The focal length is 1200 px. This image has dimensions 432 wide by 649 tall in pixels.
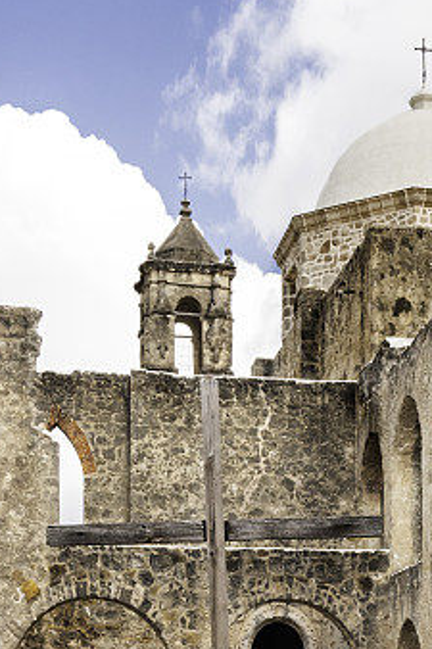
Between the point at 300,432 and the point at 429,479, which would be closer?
the point at 429,479

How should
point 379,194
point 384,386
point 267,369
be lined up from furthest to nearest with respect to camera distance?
point 267,369 > point 379,194 > point 384,386

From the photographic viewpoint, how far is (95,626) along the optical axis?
18062 mm

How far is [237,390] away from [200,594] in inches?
143

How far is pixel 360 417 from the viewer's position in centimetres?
1816

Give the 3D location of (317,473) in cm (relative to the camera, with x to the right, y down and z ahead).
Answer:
(156, 229, 1825)

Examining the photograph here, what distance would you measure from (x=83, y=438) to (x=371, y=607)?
498cm

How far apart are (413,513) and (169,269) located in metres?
8.68

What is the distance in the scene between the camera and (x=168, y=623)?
1589 centimetres

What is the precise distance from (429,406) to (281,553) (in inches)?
146

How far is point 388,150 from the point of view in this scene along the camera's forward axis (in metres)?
22.6

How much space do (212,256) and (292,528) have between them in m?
17.8

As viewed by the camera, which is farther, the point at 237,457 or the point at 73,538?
the point at 237,457

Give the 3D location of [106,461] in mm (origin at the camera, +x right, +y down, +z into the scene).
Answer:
(-1624, 2053, 17917)

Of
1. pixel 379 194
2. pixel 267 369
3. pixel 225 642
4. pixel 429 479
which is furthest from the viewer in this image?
pixel 267 369

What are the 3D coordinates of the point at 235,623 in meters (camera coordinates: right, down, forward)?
(0.26, 4.17, 16.48)

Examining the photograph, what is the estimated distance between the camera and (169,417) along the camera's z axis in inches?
722

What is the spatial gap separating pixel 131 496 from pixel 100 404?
1.46m

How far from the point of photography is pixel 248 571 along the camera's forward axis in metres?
16.3

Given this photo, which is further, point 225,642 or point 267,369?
point 267,369

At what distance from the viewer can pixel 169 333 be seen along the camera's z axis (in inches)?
888

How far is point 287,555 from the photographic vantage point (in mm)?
16379

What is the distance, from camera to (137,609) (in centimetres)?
1596
